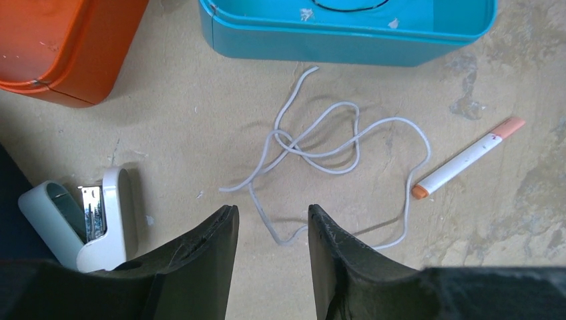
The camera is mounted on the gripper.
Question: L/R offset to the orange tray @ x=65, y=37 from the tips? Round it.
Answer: 9 centimeters left.

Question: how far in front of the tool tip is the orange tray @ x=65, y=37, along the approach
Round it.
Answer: Approx. 5 centimeters.

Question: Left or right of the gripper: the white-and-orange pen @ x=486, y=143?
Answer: Right.

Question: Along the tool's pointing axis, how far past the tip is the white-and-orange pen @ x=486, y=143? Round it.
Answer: Approx. 10 centimeters.

